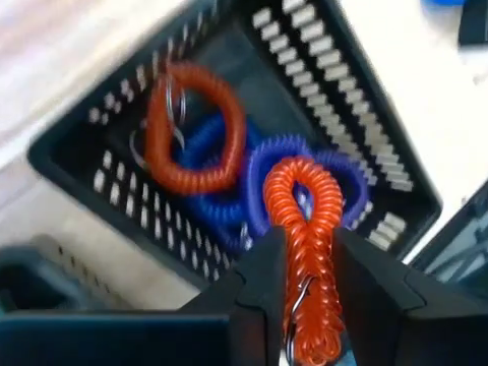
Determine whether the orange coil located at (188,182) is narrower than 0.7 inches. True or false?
False
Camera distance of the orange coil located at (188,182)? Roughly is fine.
6 inches
